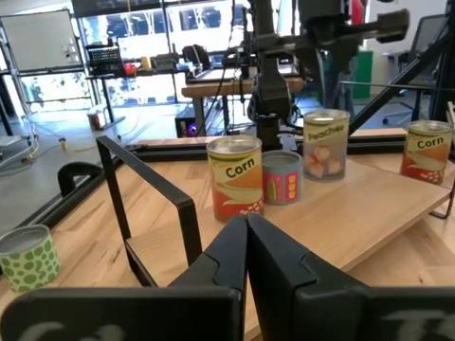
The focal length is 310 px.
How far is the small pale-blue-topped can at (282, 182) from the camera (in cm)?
45.4
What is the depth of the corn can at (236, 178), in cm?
38.3
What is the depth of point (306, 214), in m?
0.397
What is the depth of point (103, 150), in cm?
33.3
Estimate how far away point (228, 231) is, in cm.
9.0
